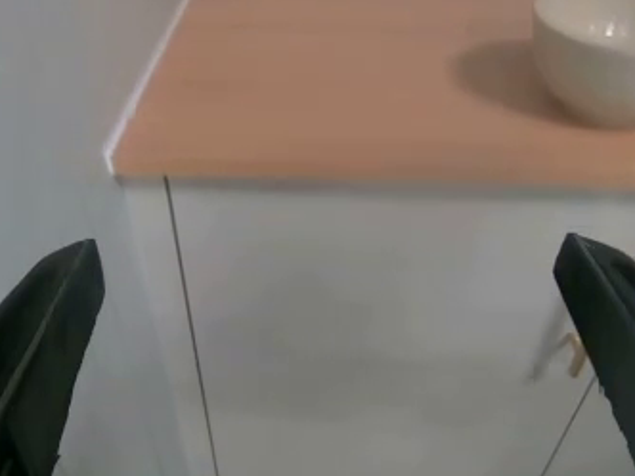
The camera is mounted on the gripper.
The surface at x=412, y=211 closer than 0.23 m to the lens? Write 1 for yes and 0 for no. 0
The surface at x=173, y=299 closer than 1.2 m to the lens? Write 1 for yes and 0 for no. 1
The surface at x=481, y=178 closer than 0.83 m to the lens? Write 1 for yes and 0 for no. 1
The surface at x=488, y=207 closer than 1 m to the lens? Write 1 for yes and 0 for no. 1
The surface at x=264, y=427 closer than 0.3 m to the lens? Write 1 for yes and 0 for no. 0
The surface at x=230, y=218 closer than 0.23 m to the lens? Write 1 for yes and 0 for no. 0
